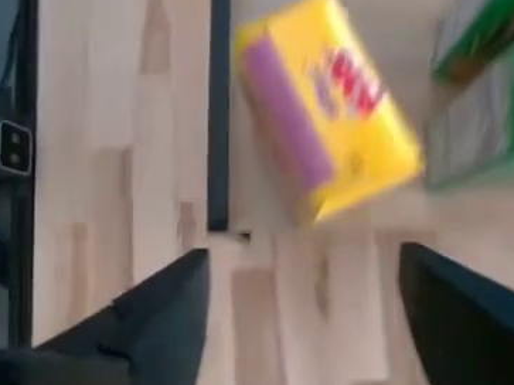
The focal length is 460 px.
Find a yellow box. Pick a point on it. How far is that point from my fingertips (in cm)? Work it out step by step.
Where the fingertips would meet: pixel (310, 261), depth ~ 10.9 cm
Yellow box: pixel (340, 140), depth ~ 15.2 cm
Forward = object depth - fingertip depth = 15.2 - 10.9 = 4.3 cm
Right of the fingertips ~ 1.4 cm
Down from the fingertips ~ -3.3 cm
Straight-line distance = sqrt(forward**2 + right**2 + down**2) = sqrt(4.3**2 + 1.4**2 + (-3.3)**2) = 5.6 cm
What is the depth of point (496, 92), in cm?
17.8
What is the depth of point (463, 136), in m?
0.210
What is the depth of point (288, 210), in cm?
27.5
